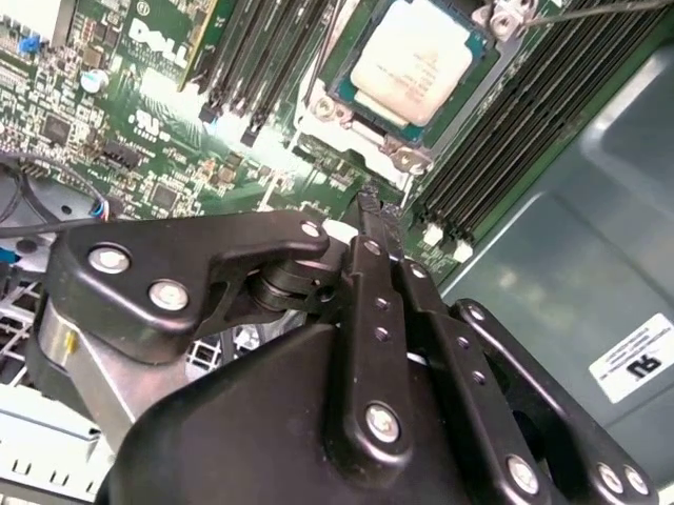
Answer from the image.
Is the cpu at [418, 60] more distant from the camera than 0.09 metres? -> Yep.
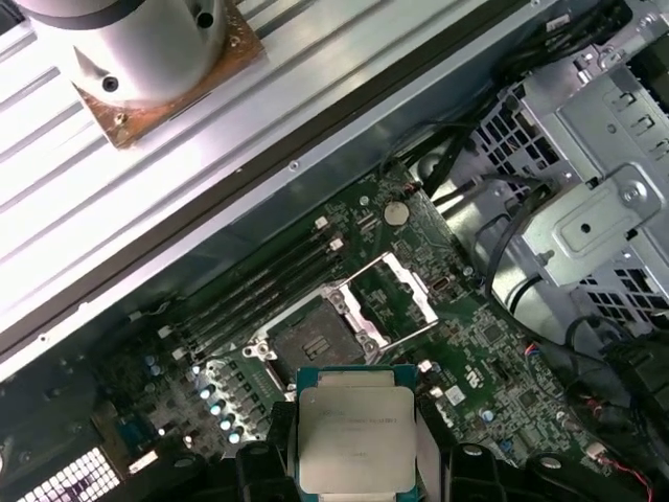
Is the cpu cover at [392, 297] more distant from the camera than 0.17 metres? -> Yep.
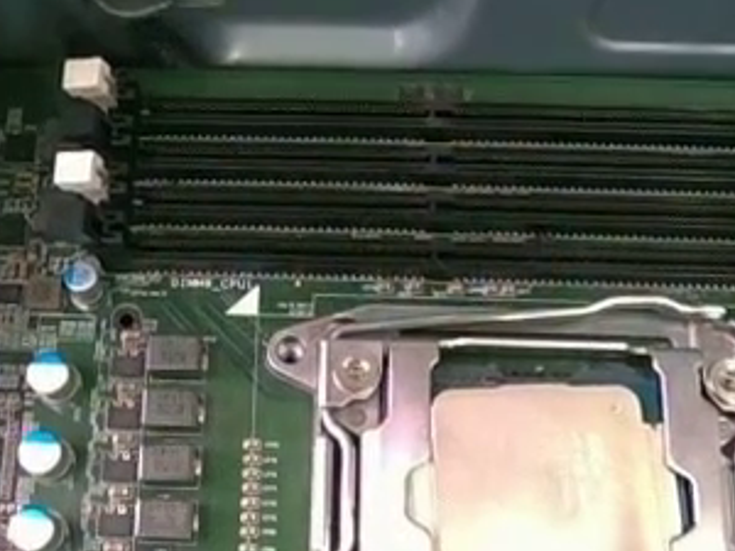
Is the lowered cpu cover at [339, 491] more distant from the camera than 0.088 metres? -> Yep.
